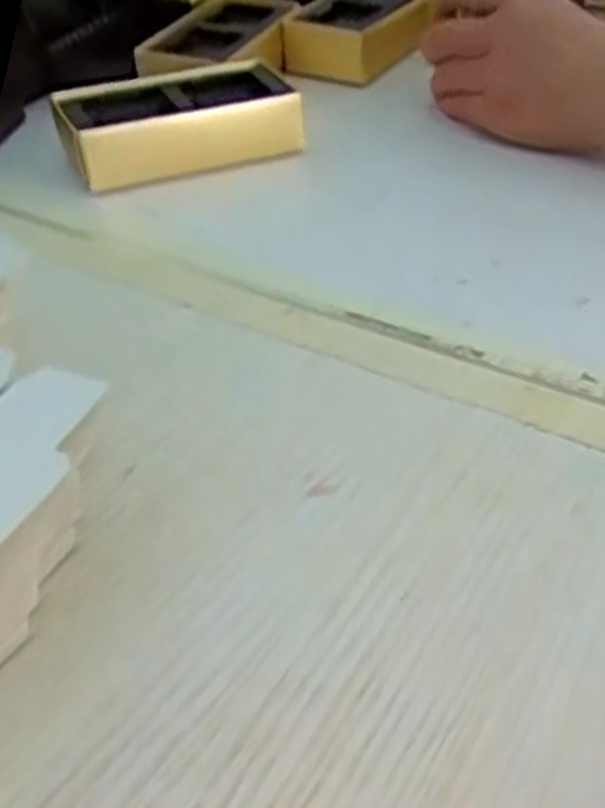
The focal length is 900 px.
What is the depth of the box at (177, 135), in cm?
46.4
